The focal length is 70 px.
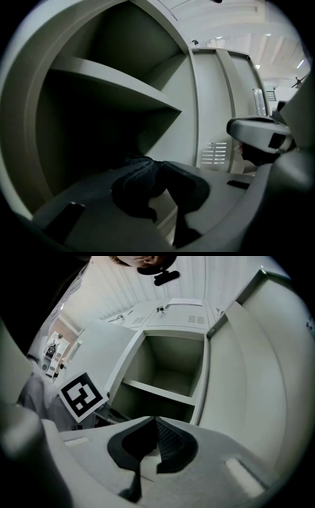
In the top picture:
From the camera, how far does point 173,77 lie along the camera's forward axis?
0.247 meters

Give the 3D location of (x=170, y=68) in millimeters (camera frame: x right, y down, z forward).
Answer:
(53, -238, 256)

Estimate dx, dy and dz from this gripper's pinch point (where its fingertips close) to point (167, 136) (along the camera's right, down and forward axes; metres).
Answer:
(0.027, -0.018, 0.155)

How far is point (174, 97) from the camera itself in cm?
24.6

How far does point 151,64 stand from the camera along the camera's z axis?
30.1 cm

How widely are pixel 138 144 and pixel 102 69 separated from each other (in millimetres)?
360

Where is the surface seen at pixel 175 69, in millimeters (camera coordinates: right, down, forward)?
(67, -219, 242)

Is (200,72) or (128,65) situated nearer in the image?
(200,72)

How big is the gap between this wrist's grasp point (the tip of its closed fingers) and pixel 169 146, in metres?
0.151

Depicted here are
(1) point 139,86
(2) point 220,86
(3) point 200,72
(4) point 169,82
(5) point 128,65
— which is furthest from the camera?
(5) point 128,65

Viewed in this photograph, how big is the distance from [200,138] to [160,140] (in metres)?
0.148

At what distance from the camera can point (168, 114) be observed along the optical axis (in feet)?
0.855

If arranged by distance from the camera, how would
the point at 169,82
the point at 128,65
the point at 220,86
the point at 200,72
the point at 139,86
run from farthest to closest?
the point at 128,65
the point at 169,82
the point at 200,72
the point at 220,86
the point at 139,86

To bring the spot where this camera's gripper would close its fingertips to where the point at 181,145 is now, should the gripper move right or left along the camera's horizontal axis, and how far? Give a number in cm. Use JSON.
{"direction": "right", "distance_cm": 6.8}

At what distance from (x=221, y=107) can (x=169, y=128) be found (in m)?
0.175

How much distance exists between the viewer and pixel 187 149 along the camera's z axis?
0.210 metres

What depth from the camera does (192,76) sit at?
7.73 inches

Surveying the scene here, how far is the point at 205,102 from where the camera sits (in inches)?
7.08

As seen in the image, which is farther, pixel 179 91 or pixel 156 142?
pixel 156 142

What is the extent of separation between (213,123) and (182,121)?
9.3cm

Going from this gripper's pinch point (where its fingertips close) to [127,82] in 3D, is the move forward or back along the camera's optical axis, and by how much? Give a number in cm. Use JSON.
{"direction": "back", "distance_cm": 1.9}

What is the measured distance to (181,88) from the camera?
0.229m

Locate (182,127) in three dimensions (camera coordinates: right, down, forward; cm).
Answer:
(7.9, 0.5, 22.4)

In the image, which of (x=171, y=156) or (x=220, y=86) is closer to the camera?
(x=220, y=86)

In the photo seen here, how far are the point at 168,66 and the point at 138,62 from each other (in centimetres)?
14.8

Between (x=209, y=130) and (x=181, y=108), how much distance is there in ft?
0.342

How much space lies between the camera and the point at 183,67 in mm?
216
